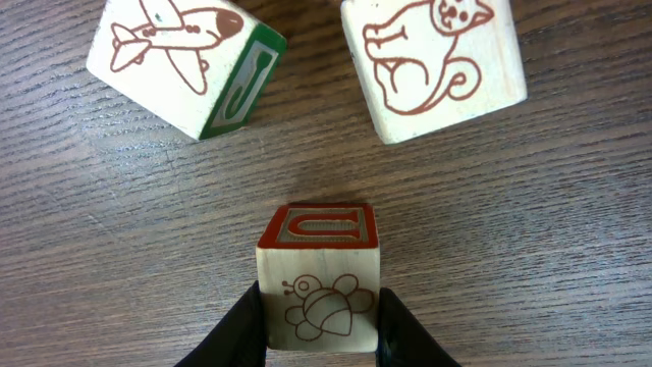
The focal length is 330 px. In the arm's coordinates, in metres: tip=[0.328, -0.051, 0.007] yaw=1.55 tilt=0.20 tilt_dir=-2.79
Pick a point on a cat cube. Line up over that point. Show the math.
Cat cube: pixel (433, 47)
Going straight down, the gripper lands at: (321, 304)
Offset right in the picture ~ 0.023 m
Offset up in the picture ~ 0.067 m
Picture right, in the arm's axes = (cos(yaw), sin(yaw)) = (cos(1.55), sin(1.55)) = (0.021, 1.000)
Picture up, in the arm's axes = (-sin(yaw), cos(yaw)) = (-1.000, 0.021)
Move = offset right * picture right + offset up * picture up = 0.023 * (0.021, 1.000) + 0.067 * (-1.000, 0.021) = (-0.067, 0.024) m
Target = tip + move = (0.328, -0.051) + (-0.067, 0.024) = (0.261, -0.027) m
Length of the move = sqrt((-0.067)**2 + 0.024**2) = 0.071 m
Already lined up (within 0.02 m)? 0.071 >= 0.02, so no
